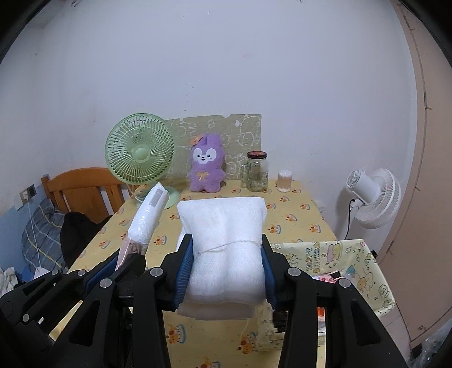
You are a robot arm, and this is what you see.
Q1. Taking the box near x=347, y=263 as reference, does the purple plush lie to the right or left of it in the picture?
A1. left

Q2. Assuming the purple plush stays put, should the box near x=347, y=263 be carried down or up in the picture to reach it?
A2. up

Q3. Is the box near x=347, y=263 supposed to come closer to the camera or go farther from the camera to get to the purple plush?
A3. farther

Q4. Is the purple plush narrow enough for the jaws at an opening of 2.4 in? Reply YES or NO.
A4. NO

